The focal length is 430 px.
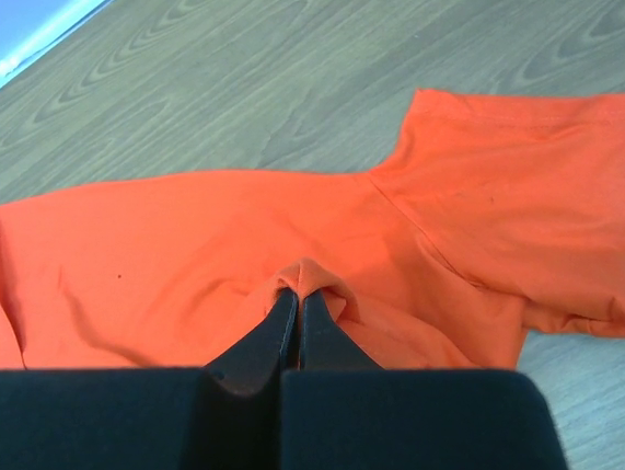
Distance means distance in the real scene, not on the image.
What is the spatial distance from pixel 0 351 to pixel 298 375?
18.82 inches

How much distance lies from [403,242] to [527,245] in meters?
0.080

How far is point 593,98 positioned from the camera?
0.280m

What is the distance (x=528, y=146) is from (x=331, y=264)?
15.9 cm

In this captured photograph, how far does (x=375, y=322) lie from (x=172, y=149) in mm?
231

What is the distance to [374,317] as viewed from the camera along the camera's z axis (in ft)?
0.949

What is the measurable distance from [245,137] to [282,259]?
108 millimetres

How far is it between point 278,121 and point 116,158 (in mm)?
160

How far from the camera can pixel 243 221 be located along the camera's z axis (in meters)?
0.345

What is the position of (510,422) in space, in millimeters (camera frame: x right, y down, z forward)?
(14, 14, 31)

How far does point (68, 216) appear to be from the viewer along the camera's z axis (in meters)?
0.401

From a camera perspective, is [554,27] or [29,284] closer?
[554,27]

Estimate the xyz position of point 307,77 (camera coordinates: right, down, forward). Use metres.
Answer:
(-0.004, -0.128, 0.349)

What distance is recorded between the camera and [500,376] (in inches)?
1.31

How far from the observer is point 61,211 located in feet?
1.327

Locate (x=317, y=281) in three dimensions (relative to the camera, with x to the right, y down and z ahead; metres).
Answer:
(0.002, 0.016, 0.148)

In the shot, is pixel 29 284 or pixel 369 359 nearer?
pixel 369 359

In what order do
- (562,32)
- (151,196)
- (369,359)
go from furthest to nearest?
(151,196), (562,32), (369,359)

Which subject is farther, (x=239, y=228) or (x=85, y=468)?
(x=239, y=228)

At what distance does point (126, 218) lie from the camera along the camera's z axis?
38.0 centimetres

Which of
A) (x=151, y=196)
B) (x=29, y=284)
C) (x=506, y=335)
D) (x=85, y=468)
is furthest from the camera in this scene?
(x=29, y=284)

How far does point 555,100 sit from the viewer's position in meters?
0.288

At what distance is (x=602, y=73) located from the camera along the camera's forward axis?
28.2 cm
